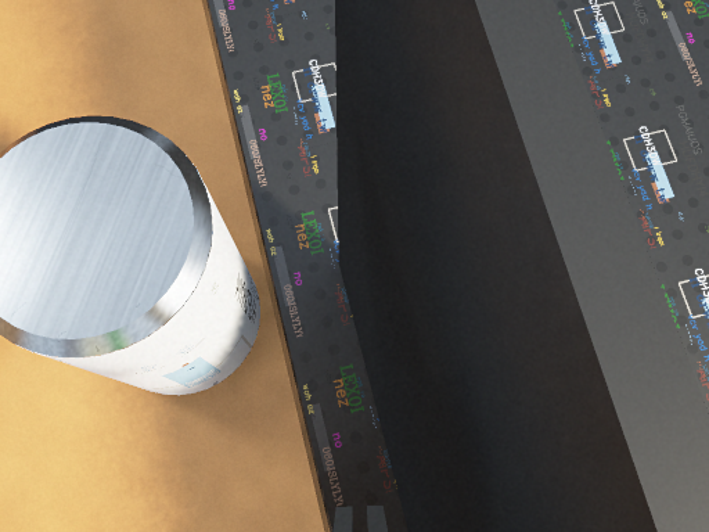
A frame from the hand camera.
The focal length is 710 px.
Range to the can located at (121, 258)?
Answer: 7 in
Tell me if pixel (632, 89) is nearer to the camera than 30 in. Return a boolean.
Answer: false
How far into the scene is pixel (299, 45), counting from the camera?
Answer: 44 in
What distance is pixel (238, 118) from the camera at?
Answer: 42 in
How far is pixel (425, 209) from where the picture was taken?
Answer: 12 in
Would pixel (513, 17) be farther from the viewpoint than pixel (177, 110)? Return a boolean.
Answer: false
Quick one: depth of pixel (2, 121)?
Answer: 13 in
